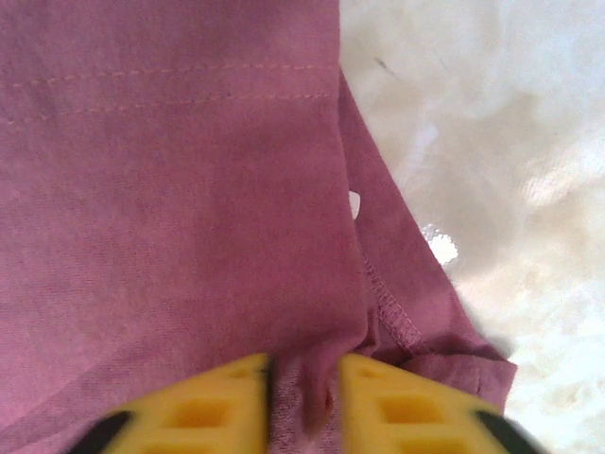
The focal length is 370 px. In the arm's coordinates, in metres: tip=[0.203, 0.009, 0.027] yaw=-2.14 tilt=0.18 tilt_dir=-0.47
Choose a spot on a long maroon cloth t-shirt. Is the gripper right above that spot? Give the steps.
Long maroon cloth t-shirt: at (187, 147)
Going straight down, the gripper lands at: (305, 355)
Offset right in the image ≈ -0.030 m
Offset up in the image ≈ 0.054 m
Image right, in the arm's axes = (cos(yaw), sin(yaw)) = (cos(-2.14), sin(-2.14)) = (-0.539, -0.842)
Image up, in the arm's axes = (-sin(yaw), cos(yaw)) = (0.842, -0.539)
Move = offset right · image right + offset up · image up = -0.030 · (-0.539, -0.842) + 0.054 · (0.842, -0.539) = (0.062, -0.004) m
Goal = tip + move = (0.203, 0.009) + (0.062, -0.004) = (0.265, 0.005) m
Distance to move = √(0.062² + (-0.004)²) = 0.062 m
Lined up (within 0.02 m)? 0.062 ≥ 0.02, so no
